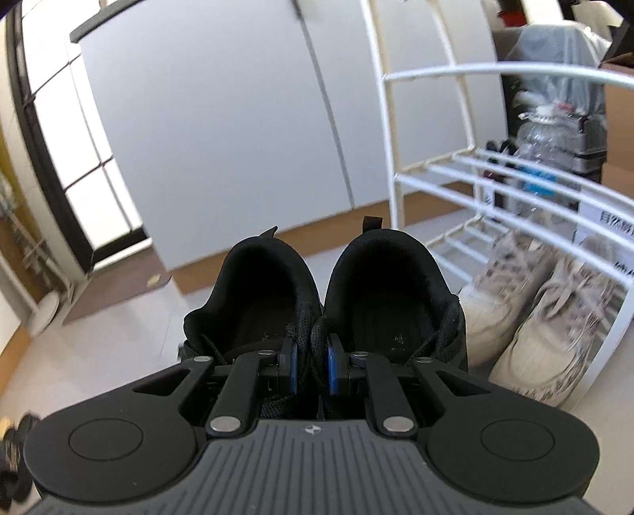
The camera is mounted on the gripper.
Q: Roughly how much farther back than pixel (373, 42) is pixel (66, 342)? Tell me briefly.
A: With pixel (373, 42) set to zero depth, pixel (66, 342) sits at 0.367m.
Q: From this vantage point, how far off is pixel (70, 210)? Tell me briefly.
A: Pixel (70, 210) lies at roughly 0.984m from the camera.
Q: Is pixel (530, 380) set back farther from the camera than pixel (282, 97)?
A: nope
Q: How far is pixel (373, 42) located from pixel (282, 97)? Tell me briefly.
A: As the crow flies, pixel (373, 42) to pixel (282, 97) is 0.234m.
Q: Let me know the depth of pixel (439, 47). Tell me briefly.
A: In this image, the depth of pixel (439, 47) is roughly 0.484m.
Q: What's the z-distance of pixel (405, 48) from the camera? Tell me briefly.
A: The depth of pixel (405, 48) is 0.486m.
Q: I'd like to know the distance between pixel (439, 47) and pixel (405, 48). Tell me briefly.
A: Taking depth into account, pixel (439, 47) and pixel (405, 48) are 0.091m apart.
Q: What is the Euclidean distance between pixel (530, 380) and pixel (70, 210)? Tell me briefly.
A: From pixel (530, 380) to pixel (70, 210) it is 1.571m.
